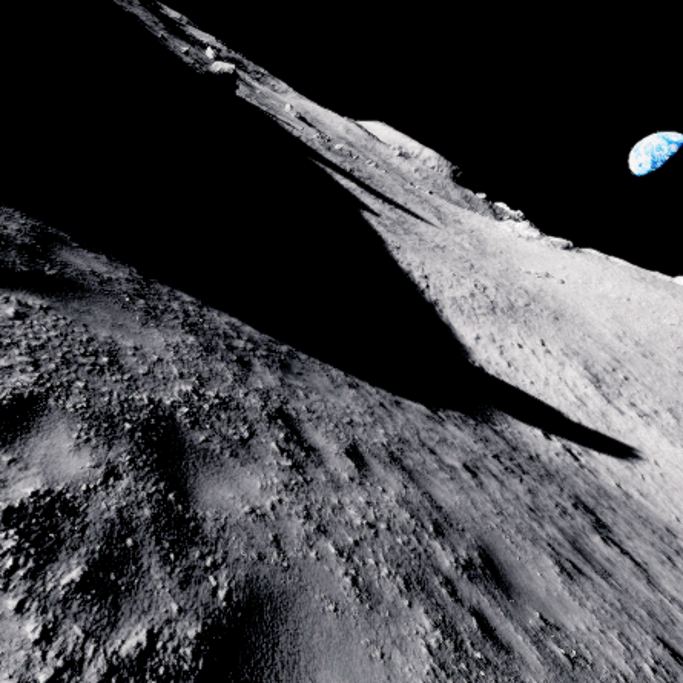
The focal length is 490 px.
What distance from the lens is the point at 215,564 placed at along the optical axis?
9.79 feet

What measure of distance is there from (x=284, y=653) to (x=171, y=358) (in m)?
3.37

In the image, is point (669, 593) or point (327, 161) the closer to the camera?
point (669, 593)

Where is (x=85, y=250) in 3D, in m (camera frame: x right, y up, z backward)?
(-3.66, 1.30, -6.68)

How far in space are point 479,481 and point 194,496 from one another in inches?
279

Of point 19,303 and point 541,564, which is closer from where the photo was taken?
point 19,303

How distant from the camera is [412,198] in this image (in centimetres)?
7718

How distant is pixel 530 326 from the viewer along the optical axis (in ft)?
128

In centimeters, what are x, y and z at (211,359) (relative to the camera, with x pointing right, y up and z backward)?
(-166, -21, -613)

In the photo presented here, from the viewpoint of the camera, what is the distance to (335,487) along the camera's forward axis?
5.08m

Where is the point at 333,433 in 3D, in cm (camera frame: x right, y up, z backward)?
(-13, -119, -663)

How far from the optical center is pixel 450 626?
410cm

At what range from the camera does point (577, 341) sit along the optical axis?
4053cm

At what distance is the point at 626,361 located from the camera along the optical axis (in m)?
41.0

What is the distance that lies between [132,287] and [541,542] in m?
7.18

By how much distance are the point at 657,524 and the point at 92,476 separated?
1815 centimetres

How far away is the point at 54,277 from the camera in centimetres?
521

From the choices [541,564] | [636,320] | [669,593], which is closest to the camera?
[541,564]

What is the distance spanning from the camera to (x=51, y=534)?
2.41m

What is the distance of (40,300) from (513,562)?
618cm

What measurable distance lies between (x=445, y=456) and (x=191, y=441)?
652 cm

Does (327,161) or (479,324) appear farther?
(327,161)

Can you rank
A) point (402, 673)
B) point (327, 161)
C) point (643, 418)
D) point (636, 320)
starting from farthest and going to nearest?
1. point (327, 161)
2. point (636, 320)
3. point (643, 418)
4. point (402, 673)
